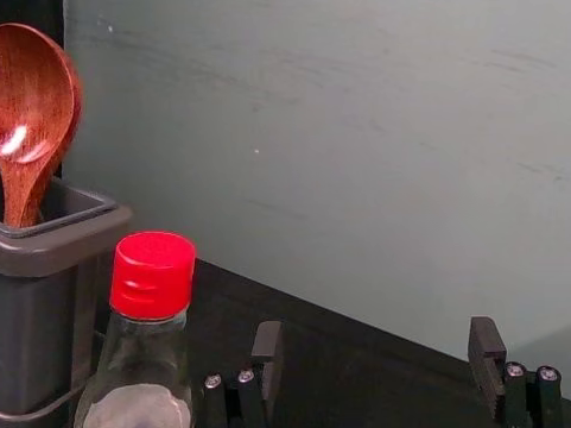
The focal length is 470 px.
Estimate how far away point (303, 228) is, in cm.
79.4
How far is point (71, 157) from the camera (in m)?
0.911
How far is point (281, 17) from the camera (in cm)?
72.3
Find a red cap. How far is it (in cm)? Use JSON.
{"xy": [152, 274], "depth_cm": 17.9}
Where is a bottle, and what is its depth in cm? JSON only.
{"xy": [115, 410], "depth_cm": 18.7}
